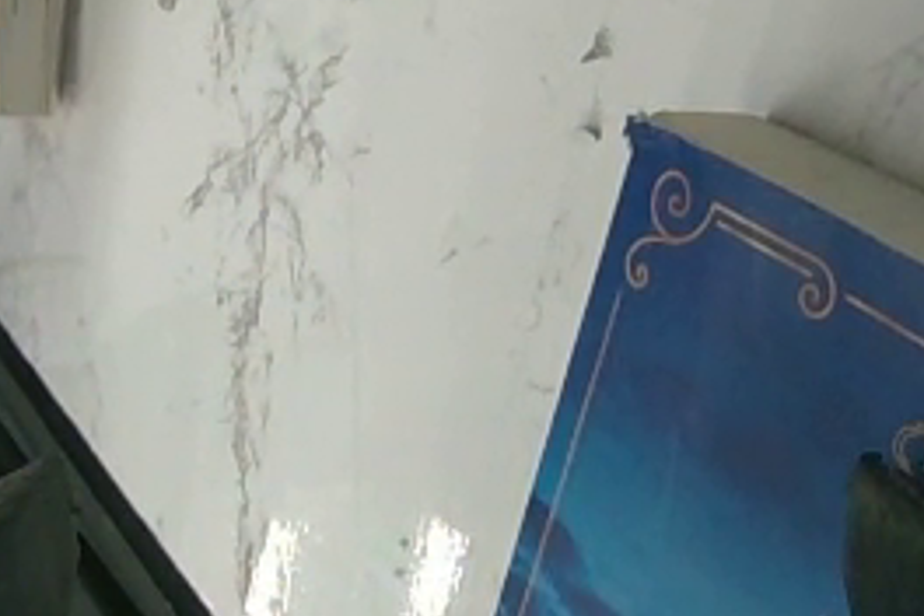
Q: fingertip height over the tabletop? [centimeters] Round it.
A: The tips are 6 centimeters up.
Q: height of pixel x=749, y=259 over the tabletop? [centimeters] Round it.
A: It's 3 centimeters up.
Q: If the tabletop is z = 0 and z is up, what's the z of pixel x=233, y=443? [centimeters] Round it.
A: Its height is 0 centimeters.
